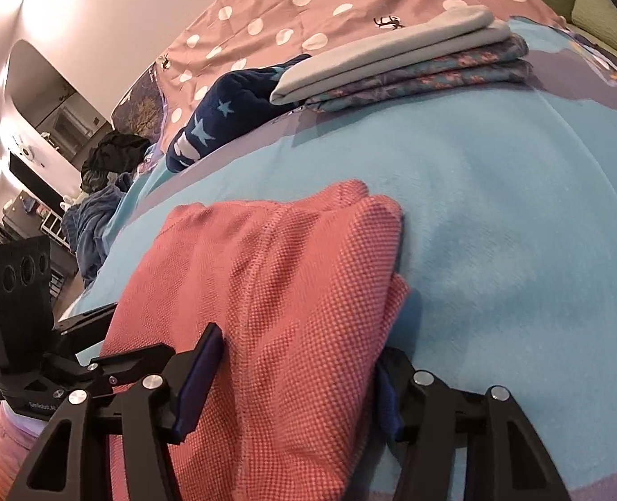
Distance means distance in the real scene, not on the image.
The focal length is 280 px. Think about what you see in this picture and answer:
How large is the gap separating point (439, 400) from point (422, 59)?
0.746ft

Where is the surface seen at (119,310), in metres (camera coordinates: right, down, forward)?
(-0.132, 0.042, 0.157)

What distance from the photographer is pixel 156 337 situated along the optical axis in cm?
13.7

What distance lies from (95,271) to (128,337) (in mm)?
990

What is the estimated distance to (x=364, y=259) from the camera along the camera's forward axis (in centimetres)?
9.2

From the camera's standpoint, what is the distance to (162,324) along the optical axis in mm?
141

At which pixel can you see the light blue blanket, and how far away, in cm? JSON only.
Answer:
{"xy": [494, 234], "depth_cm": 9.9}

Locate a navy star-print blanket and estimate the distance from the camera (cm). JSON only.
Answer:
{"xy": [220, 118], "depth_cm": 34.2}

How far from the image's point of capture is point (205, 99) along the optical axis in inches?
13.91

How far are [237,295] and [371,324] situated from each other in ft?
0.21

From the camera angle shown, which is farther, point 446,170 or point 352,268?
point 446,170

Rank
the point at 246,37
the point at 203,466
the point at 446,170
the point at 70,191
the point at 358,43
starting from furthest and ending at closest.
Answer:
the point at 70,191
the point at 246,37
the point at 358,43
the point at 446,170
the point at 203,466

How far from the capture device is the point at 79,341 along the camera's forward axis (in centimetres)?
14.3

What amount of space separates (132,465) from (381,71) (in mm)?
260

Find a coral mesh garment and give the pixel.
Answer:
(284, 301)

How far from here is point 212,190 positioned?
262 millimetres

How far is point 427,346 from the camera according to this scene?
0.09m

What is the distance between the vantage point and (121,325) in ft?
0.49

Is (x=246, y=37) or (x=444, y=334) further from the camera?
(x=246, y=37)

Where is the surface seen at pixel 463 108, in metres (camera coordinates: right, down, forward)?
(0.112, -0.101, 0.154)
